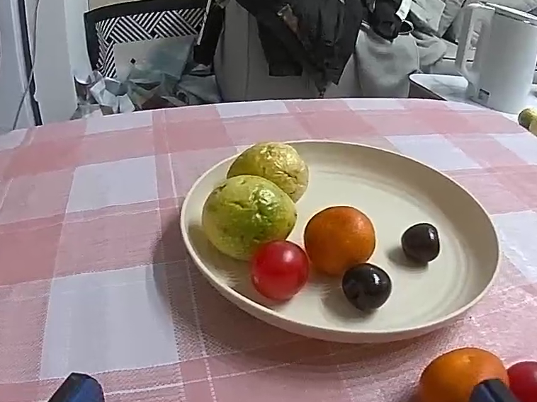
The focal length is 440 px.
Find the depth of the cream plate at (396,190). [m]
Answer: 0.328
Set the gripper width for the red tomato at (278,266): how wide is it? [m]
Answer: 0.030
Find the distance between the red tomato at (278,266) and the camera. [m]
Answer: 0.218
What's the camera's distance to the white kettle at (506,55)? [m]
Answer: 0.749
